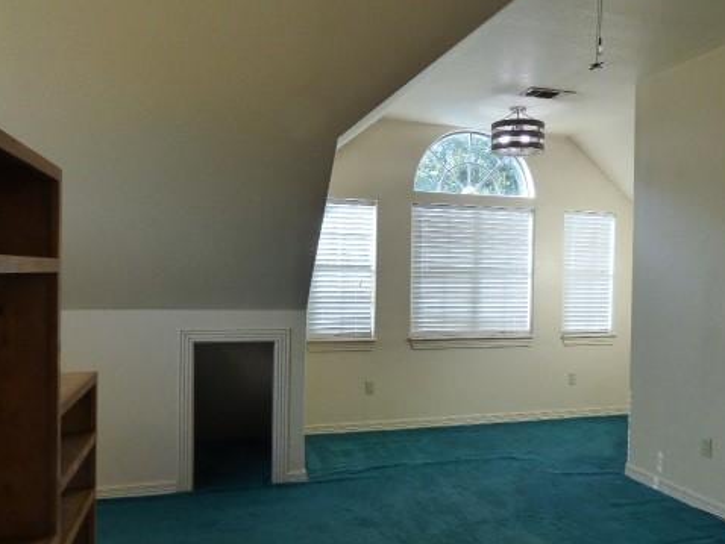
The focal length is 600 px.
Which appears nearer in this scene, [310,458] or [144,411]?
[144,411]

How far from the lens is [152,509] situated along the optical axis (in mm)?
3541

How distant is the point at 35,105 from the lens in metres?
2.62

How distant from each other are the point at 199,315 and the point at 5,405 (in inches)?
101

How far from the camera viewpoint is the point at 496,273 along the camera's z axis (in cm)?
566

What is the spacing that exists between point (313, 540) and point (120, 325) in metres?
1.75

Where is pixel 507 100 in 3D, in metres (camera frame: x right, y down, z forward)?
(1.11, -1.32, 4.59)

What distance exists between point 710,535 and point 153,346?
339 centimetres

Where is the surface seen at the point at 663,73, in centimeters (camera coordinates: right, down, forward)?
(197, -130, 387)

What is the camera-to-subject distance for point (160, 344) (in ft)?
12.5

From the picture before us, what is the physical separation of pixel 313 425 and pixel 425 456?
1.08 meters

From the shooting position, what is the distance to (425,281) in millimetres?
5440

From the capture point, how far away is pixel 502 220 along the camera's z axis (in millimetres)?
5648

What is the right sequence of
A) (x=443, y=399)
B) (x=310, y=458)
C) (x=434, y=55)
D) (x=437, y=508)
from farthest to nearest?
1. (x=443, y=399)
2. (x=310, y=458)
3. (x=437, y=508)
4. (x=434, y=55)

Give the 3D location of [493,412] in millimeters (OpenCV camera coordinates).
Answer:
(1244, 1337, 5626)

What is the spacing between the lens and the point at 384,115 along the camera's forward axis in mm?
5165

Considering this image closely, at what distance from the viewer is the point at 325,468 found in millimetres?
4245

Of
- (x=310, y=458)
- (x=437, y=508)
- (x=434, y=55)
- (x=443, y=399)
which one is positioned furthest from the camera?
(x=443, y=399)

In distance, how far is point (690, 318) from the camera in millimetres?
3636

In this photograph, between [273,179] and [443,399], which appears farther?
[443,399]

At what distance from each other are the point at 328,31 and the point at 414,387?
3596mm

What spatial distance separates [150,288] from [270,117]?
4.68 feet

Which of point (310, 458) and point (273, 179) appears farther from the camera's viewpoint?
point (310, 458)
